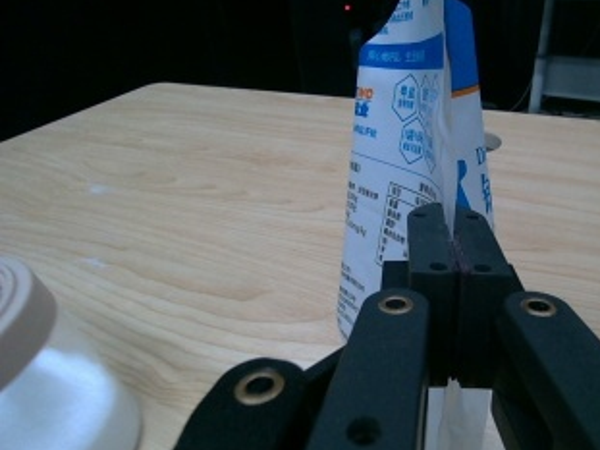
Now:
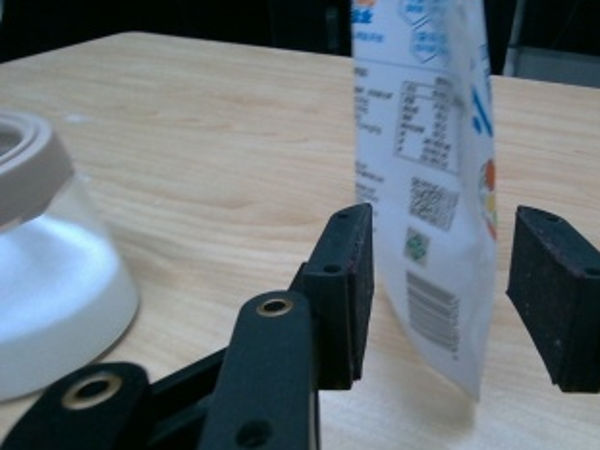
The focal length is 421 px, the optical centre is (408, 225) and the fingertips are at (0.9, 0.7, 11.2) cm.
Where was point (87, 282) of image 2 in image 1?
[81, 432]
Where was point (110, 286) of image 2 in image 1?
[105, 432]
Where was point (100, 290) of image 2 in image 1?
[93, 439]
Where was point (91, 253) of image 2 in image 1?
[87, 391]
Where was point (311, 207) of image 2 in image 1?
[324, 297]
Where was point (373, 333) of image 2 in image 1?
out of view
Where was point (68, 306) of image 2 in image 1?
out of view
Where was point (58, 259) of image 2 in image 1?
[52, 407]
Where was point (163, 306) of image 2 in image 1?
[165, 434]
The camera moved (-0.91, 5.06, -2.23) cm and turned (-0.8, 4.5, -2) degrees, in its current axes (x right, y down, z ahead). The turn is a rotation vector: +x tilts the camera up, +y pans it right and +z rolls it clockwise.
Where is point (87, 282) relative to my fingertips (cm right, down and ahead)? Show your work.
In image 1: (81, 432)
Lens distortion: small
Without the rotation = (81, 432) rotated by (0.8, -4.5, 2) degrees = (19, 426)
Shift in y = 426 - 282 = 144 px
Pixels from centre = 426 - 225 = 201 px
Depth = (focal length * move down - pixels from centre * move ahead) / shift = (421 * 5.06 - 201 * (-2.23)) / 144 = (2130.26 - (-448.23)) / 144 = 2578.49 / 144 = 17.9 cm
Right of the camera: about -13.8 cm
Down from the camera: about 2.5 cm
Offset = (right, down, depth) - fingertips = (-13.8, 2.5, 17.9) - (0.9, 0.7, 11.2) = (-14.7, 1.8, 6.7) cm
Between the fingers? no
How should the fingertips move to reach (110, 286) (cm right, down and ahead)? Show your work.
In image 1: (105, 432)
Lens distortion: small
Without the rotation = (105, 432) rotated by (0.8, -4.5, 2) degrees = (46, 426)
Shift in y = 426 - 286 = 140 px
Pixels from centre = 426 - 225 = 201 px
Depth = (focal length * move down - pixels from centre * move ahead) / shift = (421 * 5.06 - 201 * (-2.23)) / 140 = (2130.26 - (-448.23)) / 140 = 2578.49 / 140 = 18.4 cm
Right of the camera = (x - centre x) * depth / focal length = (110 - 408) * 18.4 / 421 = -13.0 cm
Down from the camera = (y - centre y) * depth / focal length = (286 - 225) * 18.4 / 421 = 2.7 cm
Offset = (right, down, depth) - fingertips = (-13.0, 2.7, 18.4) - (0.9, 0.7, 11.2) = (-13.9, 2.0, 7.2) cm
Between the fingers? no
